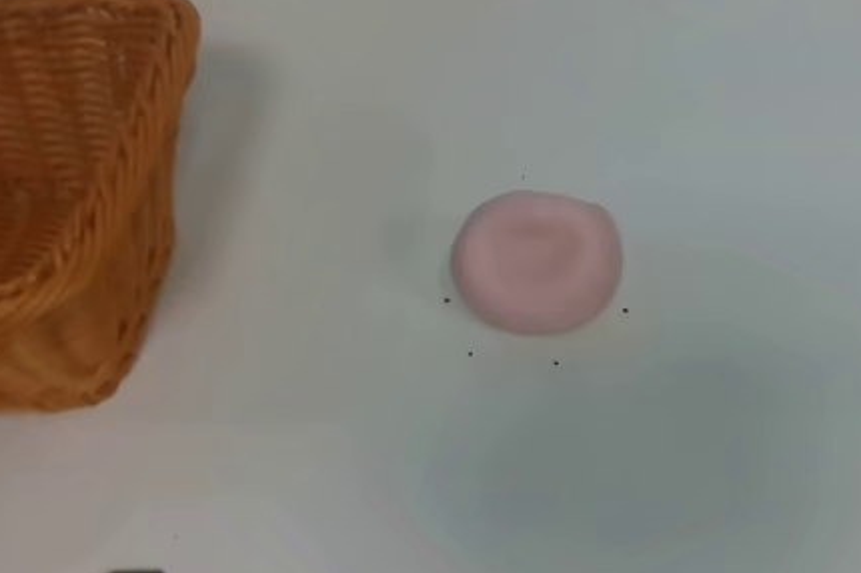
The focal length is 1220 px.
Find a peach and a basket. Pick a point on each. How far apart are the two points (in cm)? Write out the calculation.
Peach: at (535, 257), depth ≈ 49.3 cm
Basket: at (59, 193), depth ≈ 55.6 cm
Difference across the image ≈ 22.0 cm
Depth difference = 55.6 - 49.3 = 6.3 cm
Distance = √(difference across the image² + depth difference²) = √(22.0² + 6.3²) = 22.9 cm
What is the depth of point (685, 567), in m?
0.424
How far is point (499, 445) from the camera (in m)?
0.460
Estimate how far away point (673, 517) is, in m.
0.438
